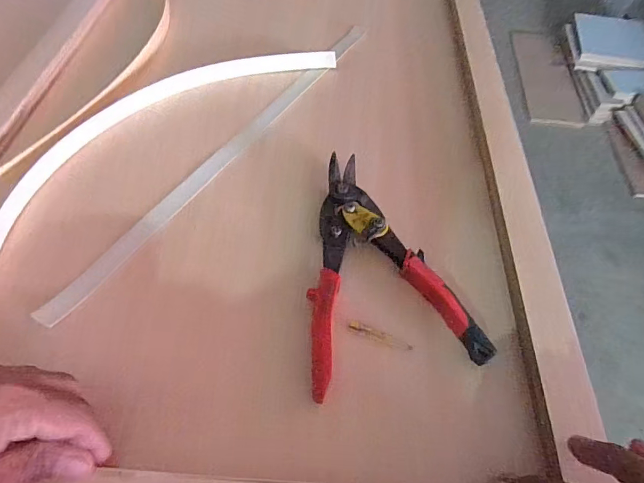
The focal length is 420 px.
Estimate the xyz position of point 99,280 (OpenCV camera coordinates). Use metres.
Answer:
(-0.193, 0.034, 0.362)

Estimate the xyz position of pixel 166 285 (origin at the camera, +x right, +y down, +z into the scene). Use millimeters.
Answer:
(-136, 38, 364)

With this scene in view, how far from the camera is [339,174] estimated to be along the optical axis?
16.32 inches

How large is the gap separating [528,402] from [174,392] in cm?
26.5

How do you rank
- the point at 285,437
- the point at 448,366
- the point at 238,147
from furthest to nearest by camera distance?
the point at 238,147 → the point at 448,366 → the point at 285,437

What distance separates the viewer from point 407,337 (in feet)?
1.113

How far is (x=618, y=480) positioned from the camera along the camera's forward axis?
24.0cm

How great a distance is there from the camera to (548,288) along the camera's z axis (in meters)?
0.344

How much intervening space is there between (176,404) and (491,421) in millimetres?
231

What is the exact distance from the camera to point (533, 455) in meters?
0.281

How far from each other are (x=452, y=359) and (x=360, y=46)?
440 mm

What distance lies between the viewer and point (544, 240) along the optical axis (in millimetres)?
370

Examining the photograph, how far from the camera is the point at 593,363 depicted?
6.879 feet

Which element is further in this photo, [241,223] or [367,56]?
[367,56]

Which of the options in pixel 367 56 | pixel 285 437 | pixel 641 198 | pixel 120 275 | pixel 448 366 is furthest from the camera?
pixel 641 198

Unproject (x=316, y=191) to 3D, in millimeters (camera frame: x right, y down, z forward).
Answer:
(-6, -52, 434)

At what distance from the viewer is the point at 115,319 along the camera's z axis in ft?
1.126

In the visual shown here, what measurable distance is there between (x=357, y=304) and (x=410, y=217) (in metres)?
0.110

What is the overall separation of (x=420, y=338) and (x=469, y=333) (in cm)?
3.9

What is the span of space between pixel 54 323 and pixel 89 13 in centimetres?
47.7

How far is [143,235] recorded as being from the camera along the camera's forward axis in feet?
1.275

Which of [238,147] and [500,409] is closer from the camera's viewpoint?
[500,409]

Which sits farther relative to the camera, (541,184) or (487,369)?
(541,184)
